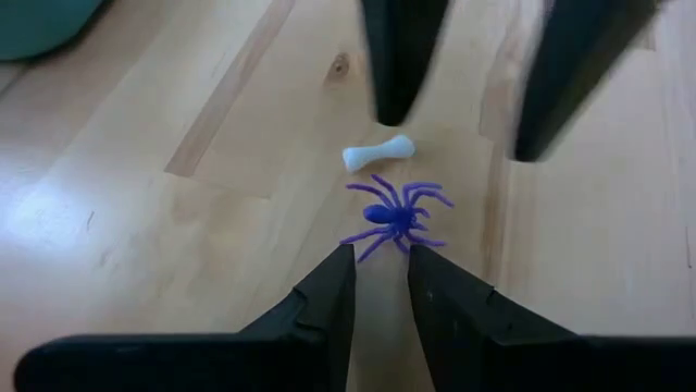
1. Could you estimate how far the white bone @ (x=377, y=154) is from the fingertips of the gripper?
37 millimetres.
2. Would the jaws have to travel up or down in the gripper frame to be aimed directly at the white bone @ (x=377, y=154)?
Up.
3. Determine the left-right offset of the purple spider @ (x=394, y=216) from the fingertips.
4 millimetres right.
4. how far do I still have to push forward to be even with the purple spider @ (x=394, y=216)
7 millimetres.
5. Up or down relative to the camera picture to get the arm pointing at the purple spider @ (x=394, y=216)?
Up.
